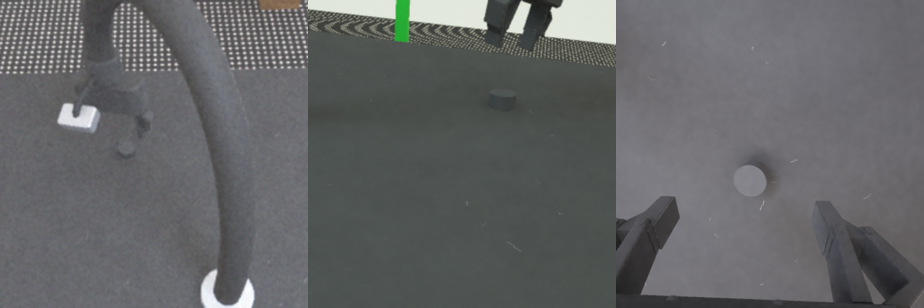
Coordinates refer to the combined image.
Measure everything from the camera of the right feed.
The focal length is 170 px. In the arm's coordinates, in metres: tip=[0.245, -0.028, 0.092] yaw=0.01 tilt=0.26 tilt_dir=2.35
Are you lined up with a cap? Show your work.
Cap: pixel (751, 178)
Where the gripper would land: (760, 178)
Offset right in the image: about -0.009 m
Offset up in the image: about -0.001 m
Image right, in the arm's axes = (cos(yaw), sin(yaw)) = (cos(0.01), sin(0.01)) = (1.000, 0.010)
Image up, in the arm's axes = (-sin(yaw), cos(yaw)) = (-0.010, 1.000)
Move = offset right * image right + offset up * image up = -0.009 * (1.000, 0.010) + (-0.001) * (-0.010, 1.000) = (-0.009, -0.001) m
New position = tip + move = (0.245, -0.028) + (-0.009, -0.001) = (0.236, -0.029) m
Distance to move = sqrt((-0.009)^2 + (-0.001)^2) = 0.009 m
Lined up (within 0.02 m)? 0.009 < 0.02, so yes
